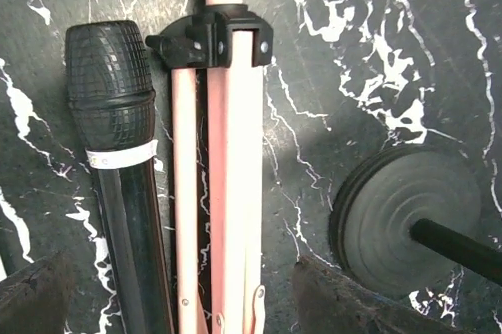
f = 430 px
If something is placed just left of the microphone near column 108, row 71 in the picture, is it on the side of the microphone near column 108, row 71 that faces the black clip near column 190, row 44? no
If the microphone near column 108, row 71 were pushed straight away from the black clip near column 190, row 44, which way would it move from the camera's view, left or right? left
